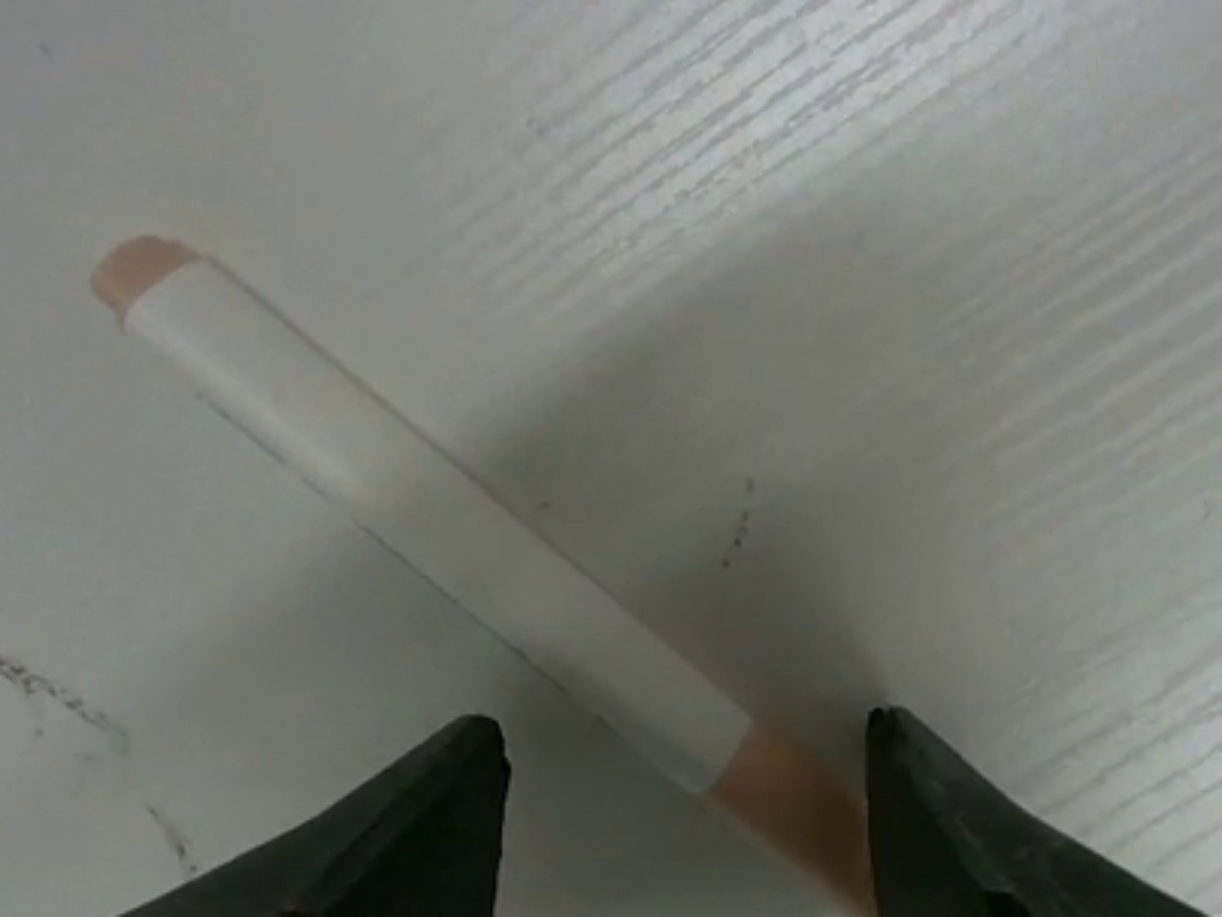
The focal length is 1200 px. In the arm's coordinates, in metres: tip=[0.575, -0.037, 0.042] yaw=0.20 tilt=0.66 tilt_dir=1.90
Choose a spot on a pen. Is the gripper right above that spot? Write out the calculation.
Pen: at (455, 546)
Where the gripper would land: (688, 725)
Error right in the image ≈ -0.029 m
Error up in the image ≈ 0.023 m
Image right, in the arm's axes = (cos(yaw), sin(yaw)) = (cos(0.20), sin(0.20)) = (0.980, 0.199)
Image up, in the arm's axes = (-sin(yaw), cos(yaw)) = (-0.199, 0.980)
Move = error right * image right + error up * image up = -0.029 * (0.980, 0.199) + 0.023 * (-0.199, 0.980) = (-0.033, 0.017) m
New position = tip + move = (0.575, -0.037) + (-0.033, 0.017) = (0.542, -0.020) m
Length of the move = sqrt((-0.033)^2 + 0.017^2) = 0.037 m
Lined up (within 0.02 m)? 0.037 >= 0.02, so no
